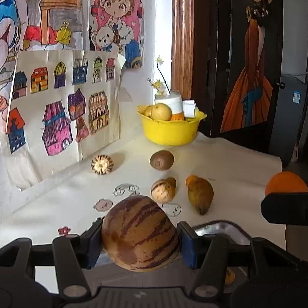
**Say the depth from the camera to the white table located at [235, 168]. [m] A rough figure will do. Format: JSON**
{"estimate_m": 0.58}

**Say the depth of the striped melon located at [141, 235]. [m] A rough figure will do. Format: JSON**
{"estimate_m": 0.12}

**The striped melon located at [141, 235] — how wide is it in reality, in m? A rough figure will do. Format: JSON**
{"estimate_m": 0.04}

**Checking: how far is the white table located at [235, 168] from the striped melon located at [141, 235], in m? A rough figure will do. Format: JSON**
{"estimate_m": 0.53}

